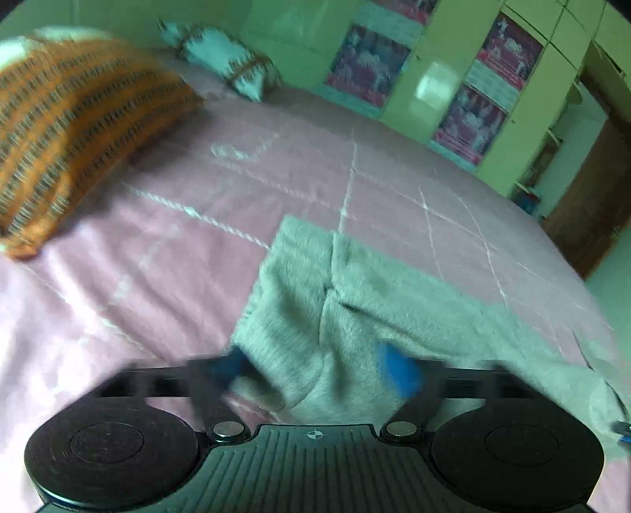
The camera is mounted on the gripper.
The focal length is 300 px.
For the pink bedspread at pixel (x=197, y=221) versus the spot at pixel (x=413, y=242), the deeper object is the spot at pixel (x=413, y=242).
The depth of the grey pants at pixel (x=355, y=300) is 20.5 cm.
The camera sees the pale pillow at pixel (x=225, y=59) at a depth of 55.4 cm.
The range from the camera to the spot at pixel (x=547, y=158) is 381.1 cm.
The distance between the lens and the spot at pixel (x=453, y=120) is 149.9 cm.
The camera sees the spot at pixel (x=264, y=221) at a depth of 26.1 cm.
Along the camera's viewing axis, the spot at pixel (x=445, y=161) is 103.6 cm out.
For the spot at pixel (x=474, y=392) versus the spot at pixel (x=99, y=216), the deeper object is the spot at pixel (x=99, y=216).
